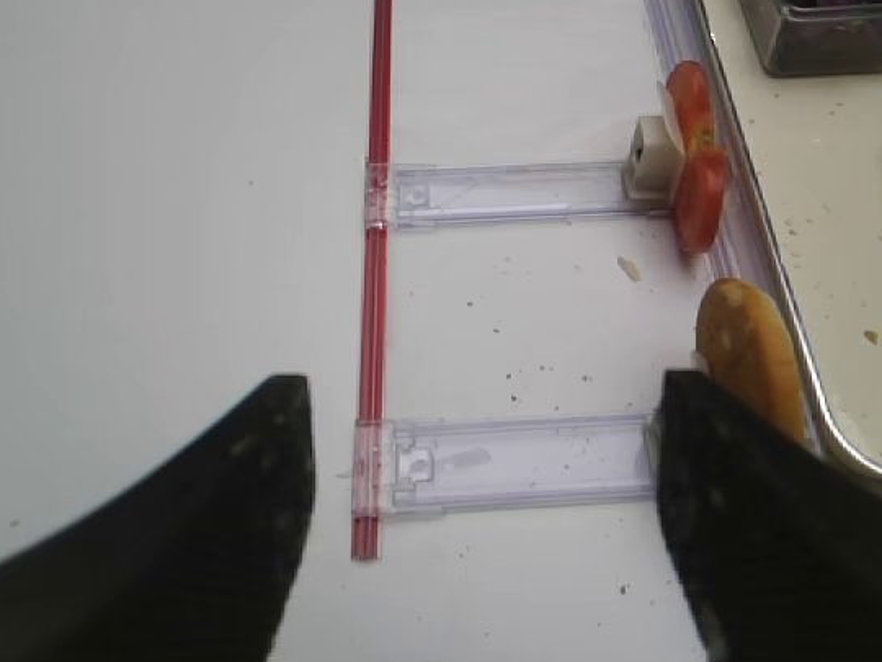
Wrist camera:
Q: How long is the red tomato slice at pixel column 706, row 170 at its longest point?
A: I'd guess 4.7 cm.
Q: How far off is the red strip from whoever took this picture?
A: Somewhere near 39.4 cm.
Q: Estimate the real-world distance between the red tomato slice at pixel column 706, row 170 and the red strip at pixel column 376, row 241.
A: My estimate is 15.9 cm.
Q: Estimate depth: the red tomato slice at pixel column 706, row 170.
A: About 34.8 cm from the camera.
